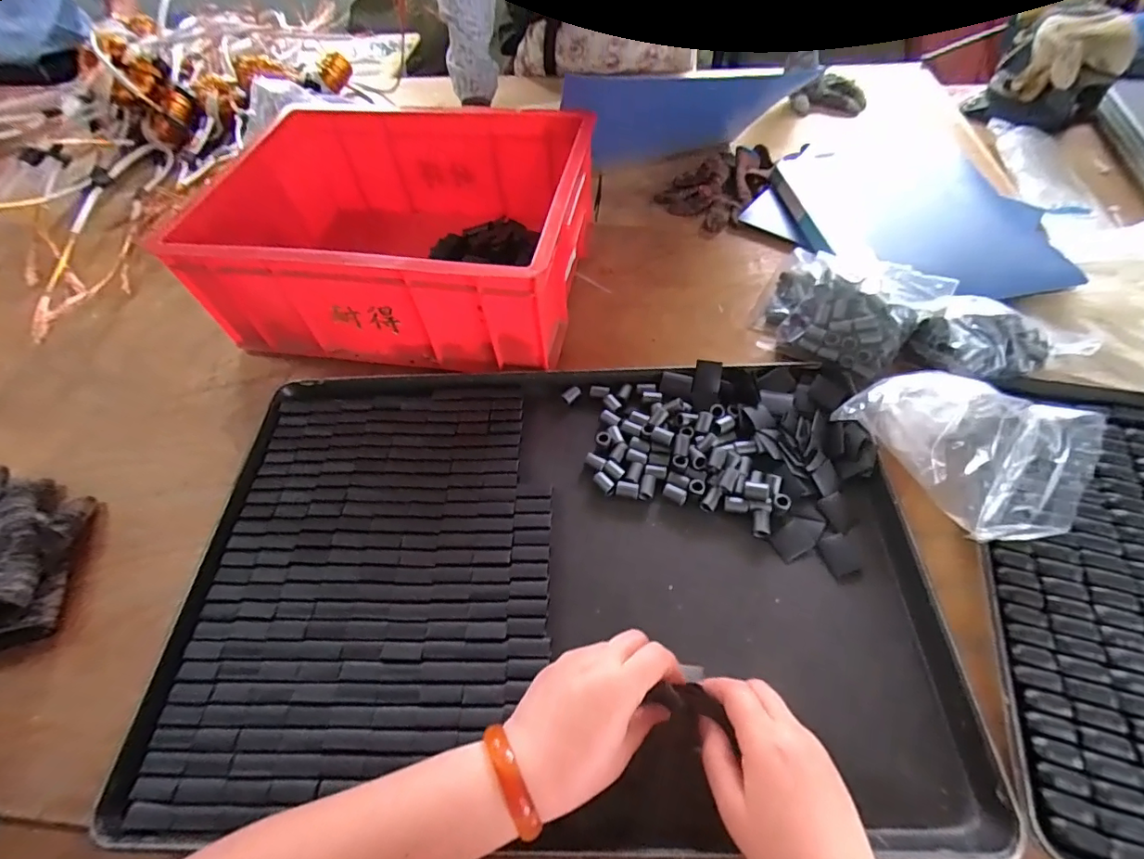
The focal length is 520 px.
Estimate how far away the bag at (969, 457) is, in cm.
43.7
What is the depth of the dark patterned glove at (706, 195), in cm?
75.6
